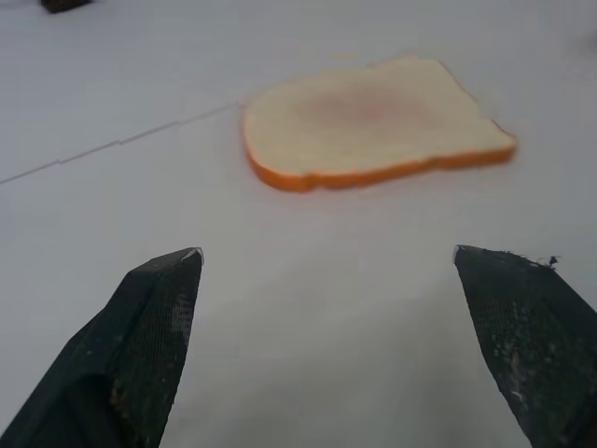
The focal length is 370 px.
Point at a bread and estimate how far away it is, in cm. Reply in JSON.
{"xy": [364, 126], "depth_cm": 21.1}
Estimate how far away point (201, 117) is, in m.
0.249
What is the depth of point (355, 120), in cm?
21.5
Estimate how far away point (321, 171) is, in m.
0.190
